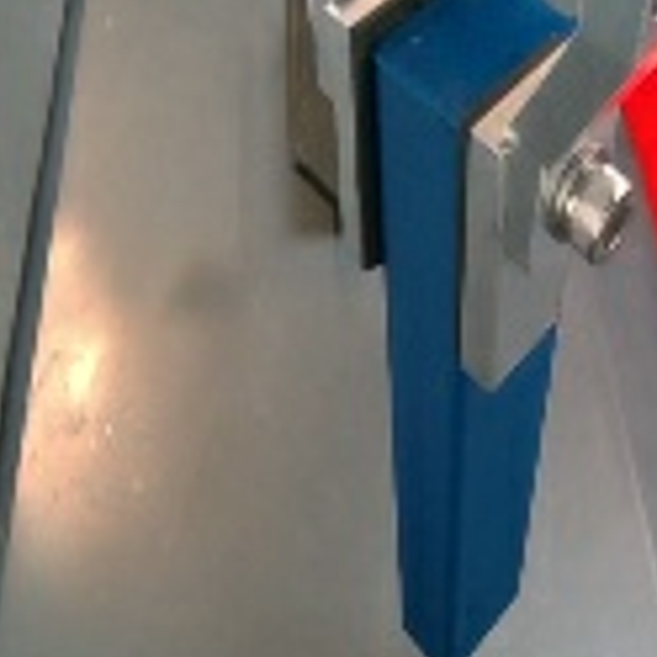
hey which is further back, the point at 543,188 or the point at 251,161
My answer is the point at 251,161.

Tell me the distance between the camera and the point at 18,2.
Roughly 44.6 centimetres from the viewpoint.

How far from the camera would you say the point at 209,246 is?
38.9 centimetres or so.

Which one is more in the foreground, the point at 447,246 or the point at 362,347?
The point at 447,246 is nearer the lens.

Can you tell how far the point at 87,294 is from the camera?
Maybe 38.0 centimetres.

What's the as-the-crow-flies distance from the point at 18,2 to the point at 251,161?
13.8 centimetres or so.

